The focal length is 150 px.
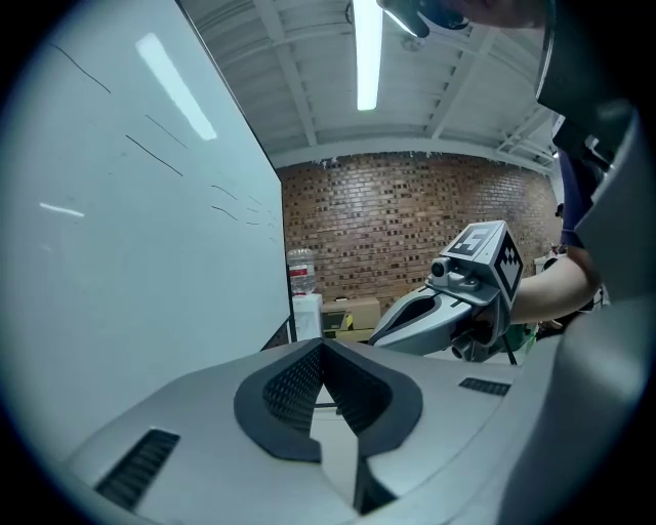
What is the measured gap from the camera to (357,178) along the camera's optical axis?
164.7cm

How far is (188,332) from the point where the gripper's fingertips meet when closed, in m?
0.262

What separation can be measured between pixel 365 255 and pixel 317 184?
991mm

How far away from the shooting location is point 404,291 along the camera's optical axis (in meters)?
1.535

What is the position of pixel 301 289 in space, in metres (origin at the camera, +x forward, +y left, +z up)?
(1.343, 0.201, -0.271)

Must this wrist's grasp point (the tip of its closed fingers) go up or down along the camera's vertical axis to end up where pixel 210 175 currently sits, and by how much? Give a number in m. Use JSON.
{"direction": "up", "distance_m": 0.245}

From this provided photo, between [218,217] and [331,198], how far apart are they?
1505 mm

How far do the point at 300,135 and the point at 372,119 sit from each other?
0.941 meters

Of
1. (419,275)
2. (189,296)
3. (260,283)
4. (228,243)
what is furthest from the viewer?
(419,275)

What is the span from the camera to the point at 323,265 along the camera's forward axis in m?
1.636

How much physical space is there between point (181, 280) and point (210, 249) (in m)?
0.099

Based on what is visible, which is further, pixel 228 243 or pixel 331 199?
pixel 331 199

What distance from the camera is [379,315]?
1.224 meters

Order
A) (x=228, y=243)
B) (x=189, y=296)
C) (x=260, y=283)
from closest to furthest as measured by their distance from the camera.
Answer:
(x=189, y=296)
(x=228, y=243)
(x=260, y=283)

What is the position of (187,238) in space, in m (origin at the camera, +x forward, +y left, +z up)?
(0.222, 0.246, 0.037)

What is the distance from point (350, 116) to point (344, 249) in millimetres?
1623

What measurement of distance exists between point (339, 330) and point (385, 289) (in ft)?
2.198

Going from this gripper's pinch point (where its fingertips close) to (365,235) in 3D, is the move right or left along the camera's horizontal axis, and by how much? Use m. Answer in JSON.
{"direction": "right", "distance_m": 0.428}

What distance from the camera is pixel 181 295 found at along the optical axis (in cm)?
19.8

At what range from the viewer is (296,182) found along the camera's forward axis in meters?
1.723

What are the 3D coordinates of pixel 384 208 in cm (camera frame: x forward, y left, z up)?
(159.9, -66.6, 55.9)

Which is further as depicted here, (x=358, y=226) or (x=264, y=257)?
(x=358, y=226)

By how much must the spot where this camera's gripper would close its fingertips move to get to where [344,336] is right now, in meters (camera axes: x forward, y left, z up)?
(1.090, -0.161, -0.594)

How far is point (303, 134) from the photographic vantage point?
5.595 feet

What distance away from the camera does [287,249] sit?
66.54 inches

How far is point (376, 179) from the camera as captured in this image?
162.2cm
